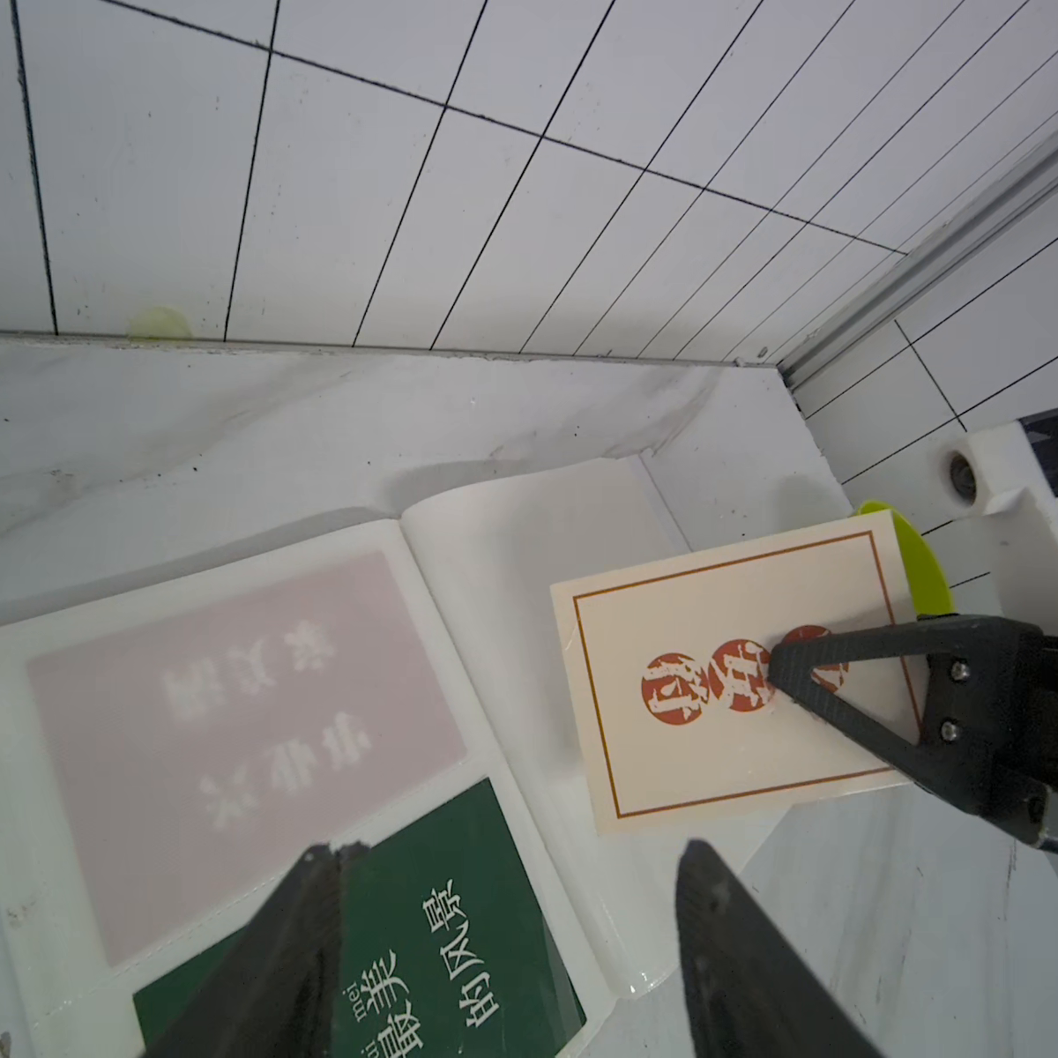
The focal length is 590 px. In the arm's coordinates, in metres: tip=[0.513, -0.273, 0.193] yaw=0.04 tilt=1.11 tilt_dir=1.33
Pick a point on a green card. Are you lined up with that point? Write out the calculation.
Green card: at (454, 979)
Where the gripper would land if it went straight down: (274, 902)
Error right in the picture ~ 0.073 m
Error up in the picture ~ -0.023 m
Picture right, in the arm's axes = (cos(yaw), sin(yaw)) = (cos(0.04), sin(0.04)) = (0.999, 0.040)
Picture up, in the arm's axes = (-sin(yaw), cos(yaw)) = (-0.040, 0.999)
Move = error right * picture right + error up * picture up = 0.073 * (0.999, 0.040) + (-0.023) * (-0.040, 0.999) = (0.074, -0.020) m
New position = tip + move = (0.513, -0.273) + (0.074, -0.020) = (0.587, -0.293) m
Distance to move = sqrt(0.074**2 + (-0.020)**2) = 0.077 m
Lined up (within 0.02 m)? 0.077 >= 0.02, so no
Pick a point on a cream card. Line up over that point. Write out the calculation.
Cream card: at (695, 740)
Where the gripper would land if it went straight down: (274, 902)
Error right in the picture ~ 0.141 m
Error up in the picture ~ 0.052 m
Picture right, in the arm's axes = (cos(yaw), sin(yaw)) = (cos(0.04), sin(0.04)) = (0.999, 0.040)
Picture up, in the arm's axes = (-sin(yaw), cos(yaw)) = (-0.040, 0.999)
Move = error right * picture right + error up * picture up = 0.141 * (0.999, 0.040) + 0.052 * (-0.040, 0.999) = (0.139, 0.058) m
New position = tip + move = (0.513, -0.273) + (0.139, 0.058) = (0.652, -0.215) m
Distance to move = sqrt(0.139**2 + 0.058**2) = 0.151 m
Lined up before moving (within 0.02 m)? 0.151 >= 0.02, so no
